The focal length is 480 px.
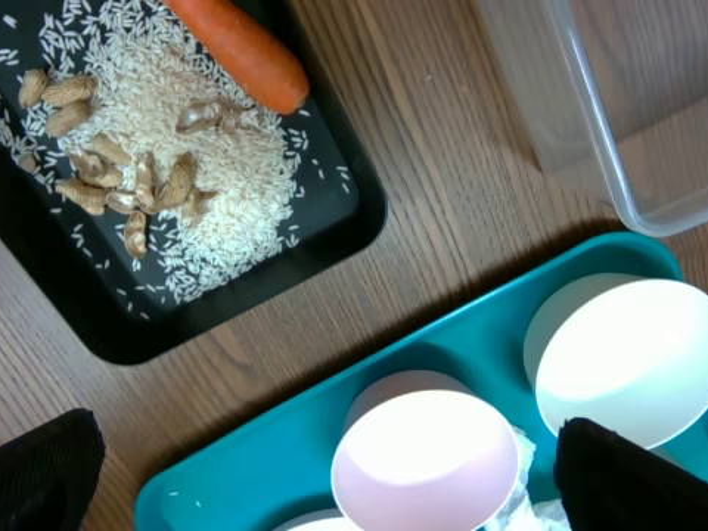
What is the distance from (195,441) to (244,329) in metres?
0.096

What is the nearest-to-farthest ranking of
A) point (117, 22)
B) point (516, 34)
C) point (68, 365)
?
point (117, 22)
point (516, 34)
point (68, 365)

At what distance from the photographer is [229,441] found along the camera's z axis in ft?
1.082

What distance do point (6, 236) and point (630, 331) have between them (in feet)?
1.239

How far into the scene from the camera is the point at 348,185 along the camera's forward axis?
0.285m

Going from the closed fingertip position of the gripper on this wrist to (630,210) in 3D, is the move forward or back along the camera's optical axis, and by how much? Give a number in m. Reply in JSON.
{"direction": "forward", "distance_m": 0.112}

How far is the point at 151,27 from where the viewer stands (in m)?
0.246

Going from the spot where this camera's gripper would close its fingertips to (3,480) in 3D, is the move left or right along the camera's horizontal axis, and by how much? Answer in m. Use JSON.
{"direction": "left", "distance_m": 0.044}

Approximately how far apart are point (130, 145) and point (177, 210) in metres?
0.043

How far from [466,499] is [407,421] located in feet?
0.209

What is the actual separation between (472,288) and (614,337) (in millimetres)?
103

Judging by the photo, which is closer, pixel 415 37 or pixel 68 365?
pixel 415 37

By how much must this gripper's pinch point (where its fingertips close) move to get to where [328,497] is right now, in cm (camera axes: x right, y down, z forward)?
(-1.4, 14.1, 26.4)

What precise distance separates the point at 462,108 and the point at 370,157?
0.195 ft

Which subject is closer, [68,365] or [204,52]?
[204,52]

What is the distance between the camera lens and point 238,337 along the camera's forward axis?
1.023ft

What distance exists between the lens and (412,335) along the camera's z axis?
315mm

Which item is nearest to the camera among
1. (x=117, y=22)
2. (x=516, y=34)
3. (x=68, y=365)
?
(x=117, y=22)

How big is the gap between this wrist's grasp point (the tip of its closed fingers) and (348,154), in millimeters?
203

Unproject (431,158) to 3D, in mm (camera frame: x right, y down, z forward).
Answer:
(46, -64, 287)

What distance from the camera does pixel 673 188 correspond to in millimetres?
312

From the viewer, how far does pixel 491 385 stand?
1.120ft

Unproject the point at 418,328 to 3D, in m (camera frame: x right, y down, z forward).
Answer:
(0.042, 0.042, 0.323)

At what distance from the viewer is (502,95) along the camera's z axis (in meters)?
0.281

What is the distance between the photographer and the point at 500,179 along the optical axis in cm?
29.7

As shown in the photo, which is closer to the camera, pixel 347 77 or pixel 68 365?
pixel 347 77

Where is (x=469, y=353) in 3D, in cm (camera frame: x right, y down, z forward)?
(7.9, 6.0, 33.1)
